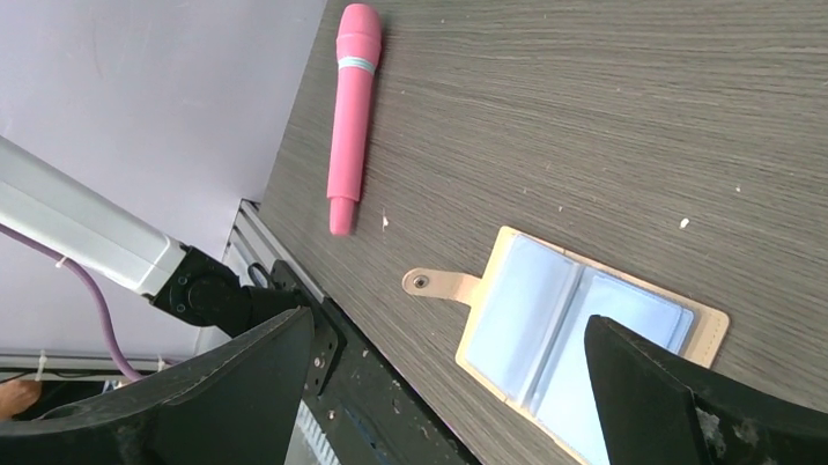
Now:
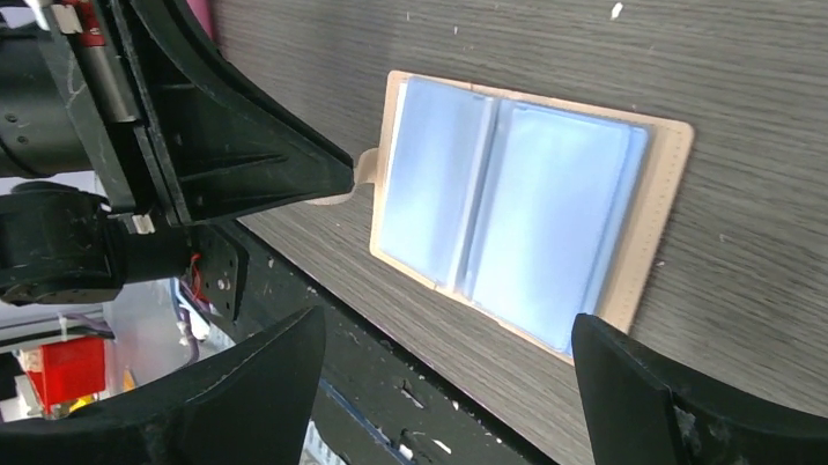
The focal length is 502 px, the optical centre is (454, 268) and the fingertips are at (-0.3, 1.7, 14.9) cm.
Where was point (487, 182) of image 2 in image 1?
[564, 325]
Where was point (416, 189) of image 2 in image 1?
[505, 318]
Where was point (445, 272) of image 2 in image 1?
[517, 389]
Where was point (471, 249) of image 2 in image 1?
[542, 375]
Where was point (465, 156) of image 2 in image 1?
[550, 303]
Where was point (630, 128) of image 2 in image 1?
[682, 309]
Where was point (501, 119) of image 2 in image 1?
[583, 281]
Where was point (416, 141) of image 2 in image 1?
[513, 282]
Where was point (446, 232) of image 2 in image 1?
[524, 358]
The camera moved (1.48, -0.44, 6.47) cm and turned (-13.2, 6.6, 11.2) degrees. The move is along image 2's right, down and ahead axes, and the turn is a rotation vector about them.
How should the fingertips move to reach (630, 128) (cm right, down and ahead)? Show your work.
Match in image 1: (682, 309)
Lens distortion: small
With the camera's turn undone = (682, 309) rotated by (13.2, -6.6, -11.2) degrees = (611, 155)
Shift in y = 155 - 128 = 27 px
Pixels from centre = 155 - 268 = -113 px
Depth = (focal length × move down - pixels from centre × move ahead) / shift = (502 × (-0.44) - (-113) × 6.47) / 27 = (-220.88 - (-731.11)) / 27 = 510.23 / 27 = 18.9 cm
Right of the camera = (x - centre x) × depth / focal length = (630 - 454) × 18.9 / 502 = 6.6 cm
Down from the camera = (y - centre y) × depth / focal length = (128 - 268) × 18.9 / 502 = -5.3 cm
Offset = (right, down, depth) - fingertips = (6.6, -5.3, 18.9) - (-0.3, 1.7, 14.9) = (6.9, -7.0, 4.0) cm
Between the fingers? no
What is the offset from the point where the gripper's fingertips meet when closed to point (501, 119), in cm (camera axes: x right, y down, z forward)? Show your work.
Match in image 1: (583, 281)
Lens distortion: small
With the camera's turn undone = (583, 281) rotated by (13.2, -6.6, -11.2) degrees = (514, 145)
Shift in y = 145 - 119 = 26 px
Pixels from centre = 145 - 268 = -123 px
Depth = (focal length × move down - pixels from centre × move ahead) / shift = (502 × (-0.44) - (-123) × 6.47) / 26 = (-220.88 - (-795.81)) / 26 = 574.93 / 26 = 22.1 cm
Right of the camera = (x - centre x) × depth / focal length = (501 - 454) × 22.1 / 502 = 2.1 cm
Down from the camera = (y - centre y) × depth / focal length = (119 - 268) × 22.1 / 502 = -6.6 cm
Offset = (right, down, depth) - fingertips = (2.1, -6.6, 22.1) - (-0.3, 1.7, 14.9) = (2.4, -8.3, 7.2) cm
Between the fingers? no
